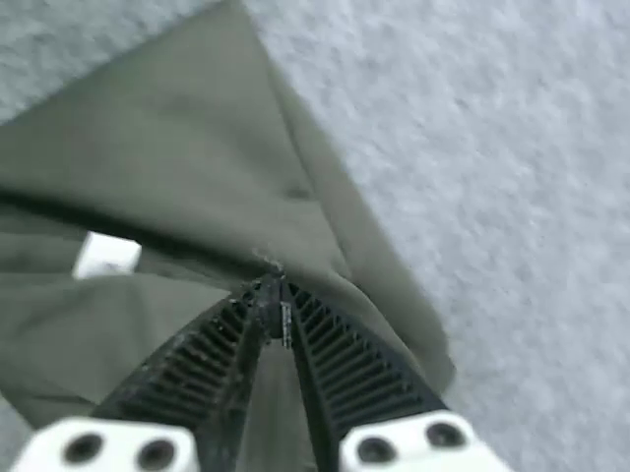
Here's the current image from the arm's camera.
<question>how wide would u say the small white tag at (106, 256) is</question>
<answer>0.5 inches</answer>
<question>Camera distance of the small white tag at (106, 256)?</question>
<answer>6.0 inches</answer>
